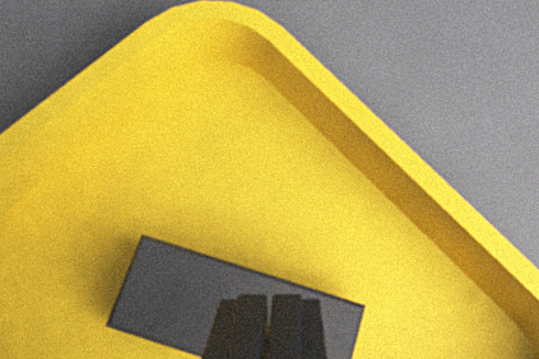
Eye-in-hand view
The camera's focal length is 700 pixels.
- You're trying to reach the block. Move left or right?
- Left.
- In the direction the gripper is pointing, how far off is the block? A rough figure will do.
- Still 32 mm.
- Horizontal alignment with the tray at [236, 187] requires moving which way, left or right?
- The tray? left.
